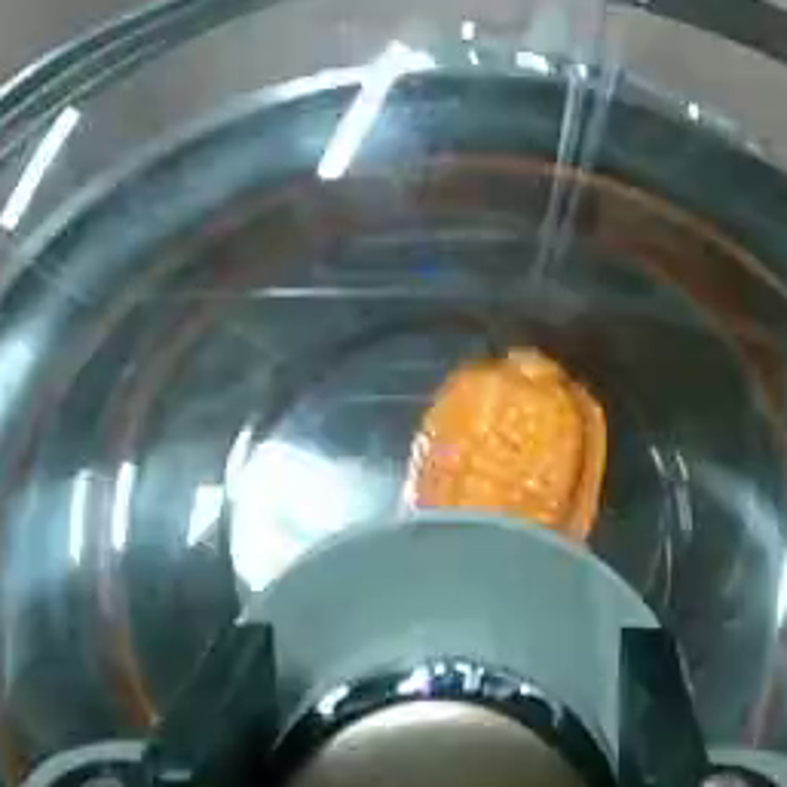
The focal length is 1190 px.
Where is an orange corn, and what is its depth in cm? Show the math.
Pixel: (512, 436)
Endpoints: (422, 417), (605, 455)
Span in pixels = sqrt((605 - 422)^2 + (455 - 417)^2) = 187 px
Real span ≈ 4.5 cm
Depth = focal length * real span / span in pixels = 1190 * 4.5 / 187 = 28.6 cm
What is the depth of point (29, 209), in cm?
20.9
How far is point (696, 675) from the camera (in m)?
0.273
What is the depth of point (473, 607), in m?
0.152
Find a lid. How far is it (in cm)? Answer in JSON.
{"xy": [552, 237], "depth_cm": 25.5}
